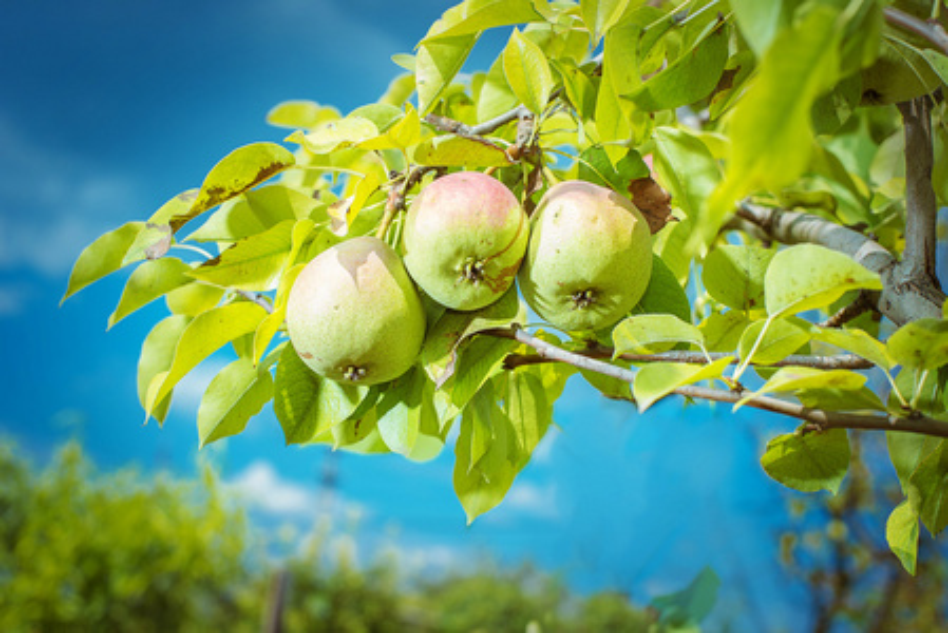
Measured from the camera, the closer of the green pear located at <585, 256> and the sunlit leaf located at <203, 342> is the green pear.
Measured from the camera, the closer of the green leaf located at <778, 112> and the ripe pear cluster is the green leaf.
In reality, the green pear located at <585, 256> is 2.6 in wide.
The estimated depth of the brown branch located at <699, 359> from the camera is 16.0 in.
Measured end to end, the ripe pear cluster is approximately 6.7 in.
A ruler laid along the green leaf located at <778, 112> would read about 2.9 in.
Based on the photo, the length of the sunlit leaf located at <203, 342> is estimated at 2.9 in.
